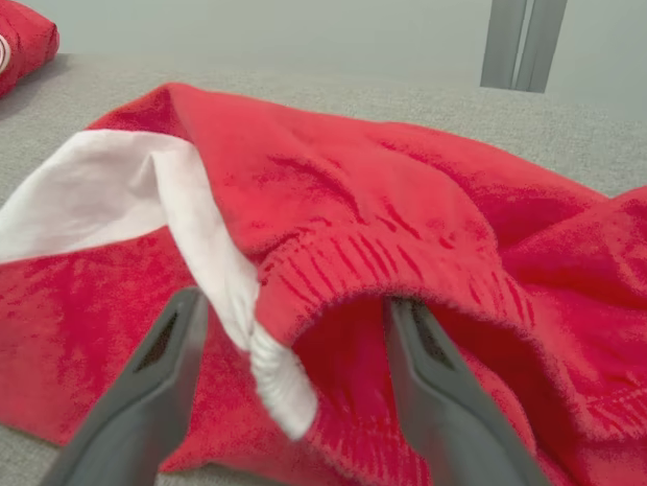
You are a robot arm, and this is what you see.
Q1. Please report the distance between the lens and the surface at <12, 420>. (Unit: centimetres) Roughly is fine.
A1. About 16 centimetres.

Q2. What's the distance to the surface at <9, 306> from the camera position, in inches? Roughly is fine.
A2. I'd say 6 inches.

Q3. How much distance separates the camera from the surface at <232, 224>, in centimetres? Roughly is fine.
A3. The camera is 12 centimetres from the surface at <232, 224>.

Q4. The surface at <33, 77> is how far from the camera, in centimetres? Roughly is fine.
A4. Approximately 41 centimetres.

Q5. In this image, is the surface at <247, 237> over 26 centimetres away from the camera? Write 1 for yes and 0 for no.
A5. 0

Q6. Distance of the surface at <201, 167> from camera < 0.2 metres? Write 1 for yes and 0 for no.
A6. 1

